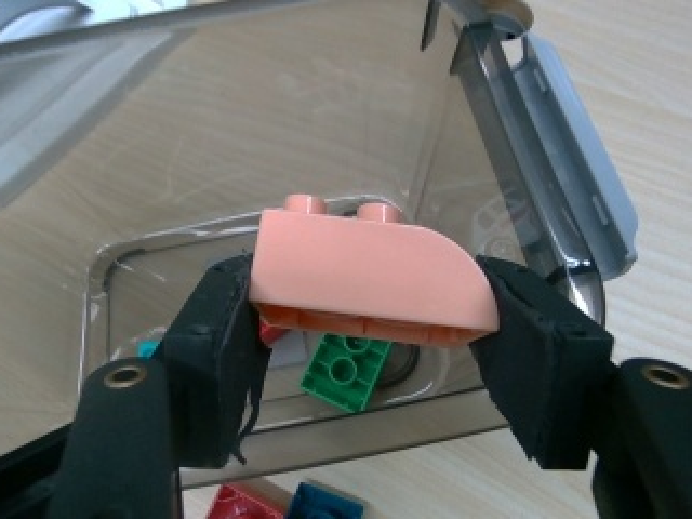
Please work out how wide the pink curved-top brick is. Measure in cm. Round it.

3 centimeters

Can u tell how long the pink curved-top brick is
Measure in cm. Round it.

5 centimeters

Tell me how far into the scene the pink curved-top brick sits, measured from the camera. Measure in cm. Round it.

9 centimeters

